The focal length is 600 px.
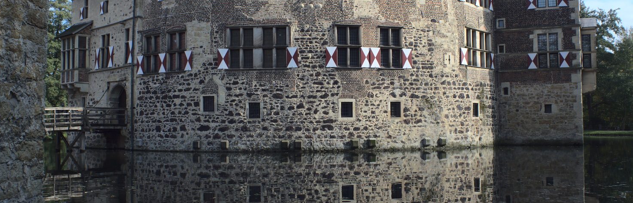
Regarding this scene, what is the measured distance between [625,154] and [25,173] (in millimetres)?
19583

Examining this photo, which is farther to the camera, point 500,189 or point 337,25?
point 337,25

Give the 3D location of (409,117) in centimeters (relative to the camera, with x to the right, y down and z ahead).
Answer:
(332, 58, 2127)

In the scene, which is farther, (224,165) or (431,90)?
(431,90)

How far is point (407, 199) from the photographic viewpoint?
9.34 m

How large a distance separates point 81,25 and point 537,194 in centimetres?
2237

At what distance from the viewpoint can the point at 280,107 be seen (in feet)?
67.2

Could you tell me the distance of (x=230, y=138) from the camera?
20.6m

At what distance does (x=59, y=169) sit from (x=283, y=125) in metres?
7.38

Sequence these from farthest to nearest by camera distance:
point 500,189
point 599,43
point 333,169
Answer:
point 599,43 > point 333,169 > point 500,189

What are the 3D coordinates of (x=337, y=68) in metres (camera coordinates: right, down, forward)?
(0.71, -1.15, 20.53)

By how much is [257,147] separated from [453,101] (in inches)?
299

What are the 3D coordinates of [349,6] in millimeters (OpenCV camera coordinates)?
(1160, -3287, 20770)

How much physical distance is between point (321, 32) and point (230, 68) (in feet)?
11.2

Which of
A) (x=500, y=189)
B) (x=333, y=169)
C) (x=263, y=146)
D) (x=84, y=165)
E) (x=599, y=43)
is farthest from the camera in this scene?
(x=599, y=43)

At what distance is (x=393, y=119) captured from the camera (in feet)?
69.1

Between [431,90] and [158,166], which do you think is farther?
[431,90]

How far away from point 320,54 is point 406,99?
348cm

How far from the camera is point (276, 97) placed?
20.5 m

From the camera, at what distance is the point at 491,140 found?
24.3m

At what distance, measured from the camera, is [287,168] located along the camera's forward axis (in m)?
14.6

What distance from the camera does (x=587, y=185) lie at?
36.4 ft

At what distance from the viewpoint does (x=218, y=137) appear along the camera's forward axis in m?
20.7
